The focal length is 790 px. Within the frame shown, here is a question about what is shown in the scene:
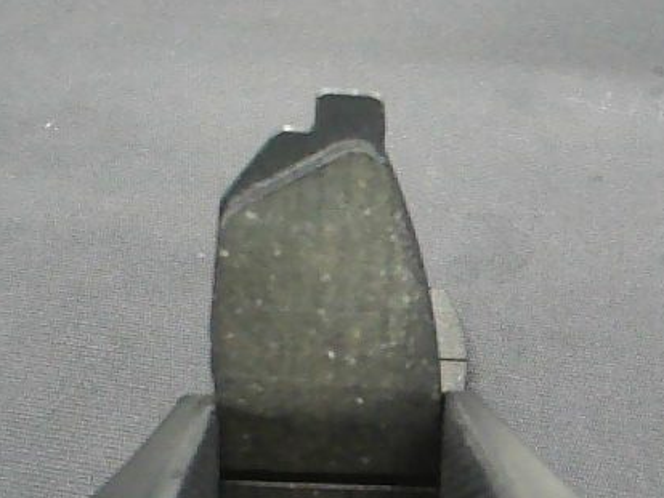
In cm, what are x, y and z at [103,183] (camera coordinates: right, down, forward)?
(-14.7, -4.2, 51.1)

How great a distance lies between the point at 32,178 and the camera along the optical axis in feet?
1.685

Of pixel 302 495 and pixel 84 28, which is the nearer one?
pixel 302 495

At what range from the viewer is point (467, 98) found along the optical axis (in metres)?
0.581

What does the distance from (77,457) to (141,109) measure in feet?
0.941

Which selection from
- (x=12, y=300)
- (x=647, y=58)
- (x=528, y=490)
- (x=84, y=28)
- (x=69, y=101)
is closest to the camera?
(x=528, y=490)

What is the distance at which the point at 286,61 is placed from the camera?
2.034 ft

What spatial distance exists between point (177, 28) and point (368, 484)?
0.599m

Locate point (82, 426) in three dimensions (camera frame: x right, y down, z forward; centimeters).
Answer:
(-11.9, 8.5, 37.7)

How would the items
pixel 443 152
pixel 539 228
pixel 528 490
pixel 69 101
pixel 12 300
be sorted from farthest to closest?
pixel 69 101, pixel 443 152, pixel 539 228, pixel 12 300, pixel 528 490

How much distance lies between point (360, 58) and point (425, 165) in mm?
145

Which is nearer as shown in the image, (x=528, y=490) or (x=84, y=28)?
(x=528, y=490)

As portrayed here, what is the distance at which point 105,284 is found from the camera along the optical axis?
44.4cm

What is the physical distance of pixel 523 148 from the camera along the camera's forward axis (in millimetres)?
535

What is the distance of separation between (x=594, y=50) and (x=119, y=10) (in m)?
0.395

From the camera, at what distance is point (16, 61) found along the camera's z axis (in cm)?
62.1

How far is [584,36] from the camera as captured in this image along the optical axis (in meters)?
0.647

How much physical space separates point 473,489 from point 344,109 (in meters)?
0.067

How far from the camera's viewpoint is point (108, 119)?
0.563 m

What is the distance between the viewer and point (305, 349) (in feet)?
0.381

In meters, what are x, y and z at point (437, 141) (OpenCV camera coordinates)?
(0.072, -0.074, 0.542)

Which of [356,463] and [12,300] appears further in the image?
[12,300]

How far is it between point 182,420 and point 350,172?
0.148ft
